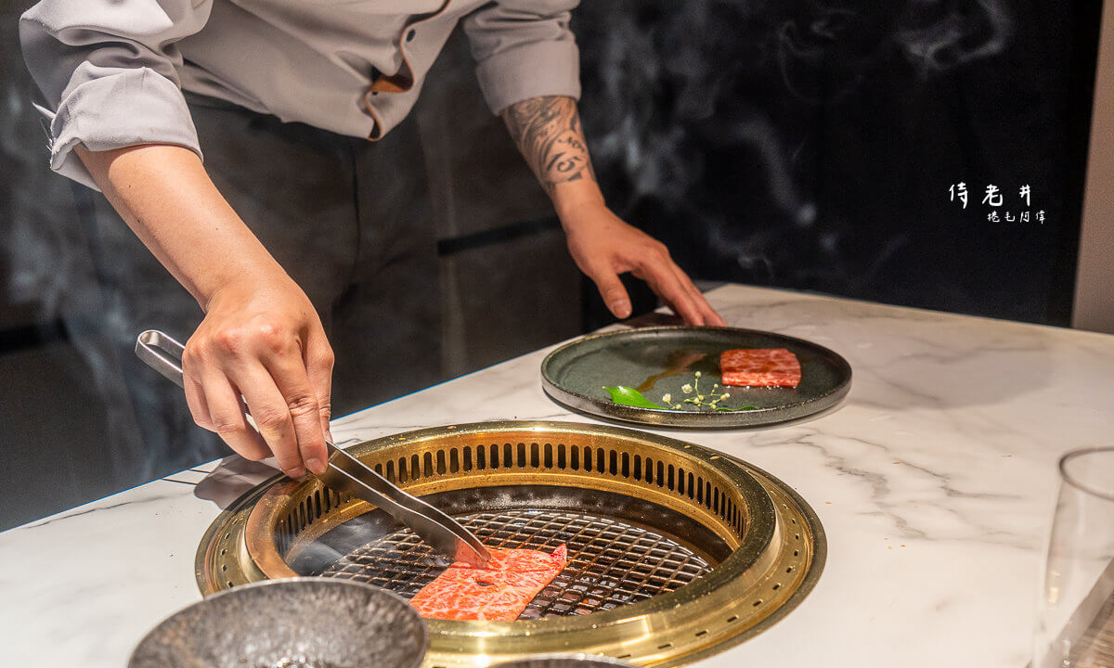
What's your best estimate of how long the dark ceramic plate at (x=680, y=367) is (millimetres)? Number only. Answer: 230
What's your best estimate of how long the metal tongs at (x=346, y=473) is (millimetres)? Number only. Answer: 233
need width of the metal tongs at (x=346, y=473)
Give it in millimetres. Number only. Answer: 21
